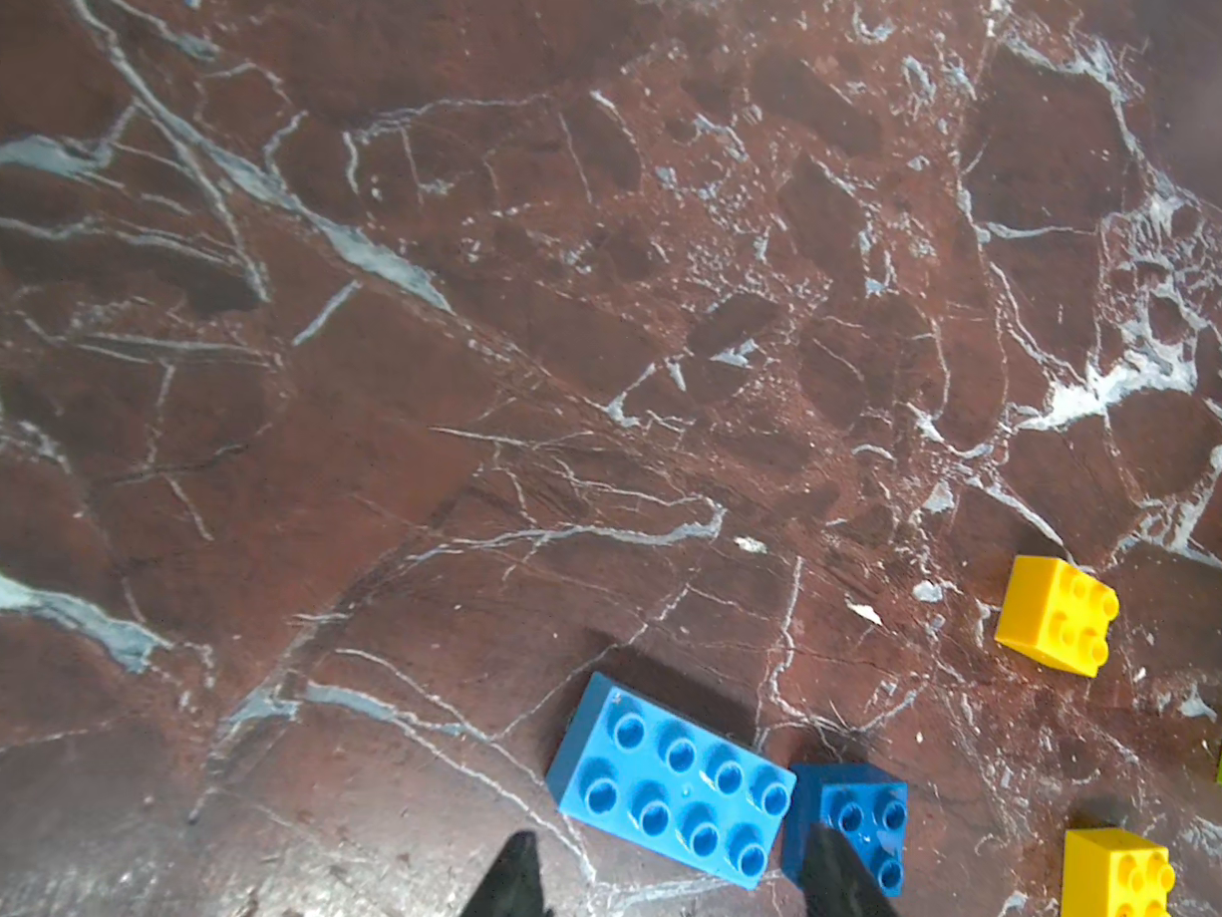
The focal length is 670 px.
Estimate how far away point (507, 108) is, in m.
0.190
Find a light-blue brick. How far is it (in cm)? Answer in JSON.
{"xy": [672, 780], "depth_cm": 18.0}
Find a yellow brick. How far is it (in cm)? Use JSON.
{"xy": [1054, 617], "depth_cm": 23.6}
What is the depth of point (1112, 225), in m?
0.285
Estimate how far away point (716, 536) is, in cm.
20.9
